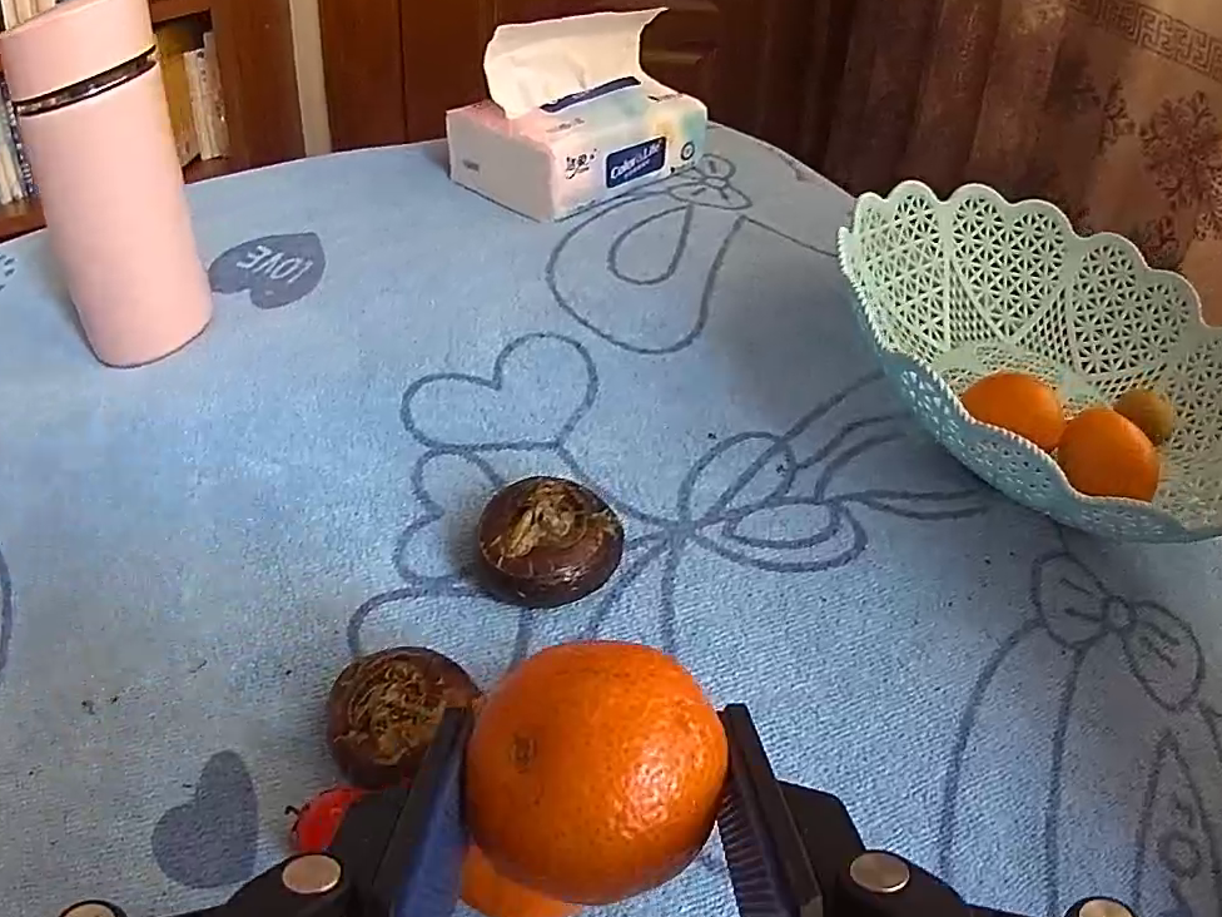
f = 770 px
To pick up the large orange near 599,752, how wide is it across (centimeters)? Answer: About 3.5 cm across.
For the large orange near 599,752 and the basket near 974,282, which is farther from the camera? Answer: That would be the basket.
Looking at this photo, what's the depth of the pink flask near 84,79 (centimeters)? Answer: The pink flask near 84,79 sits about 20.1 cm away.
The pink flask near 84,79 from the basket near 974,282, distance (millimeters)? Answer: Looks like 399 mm.
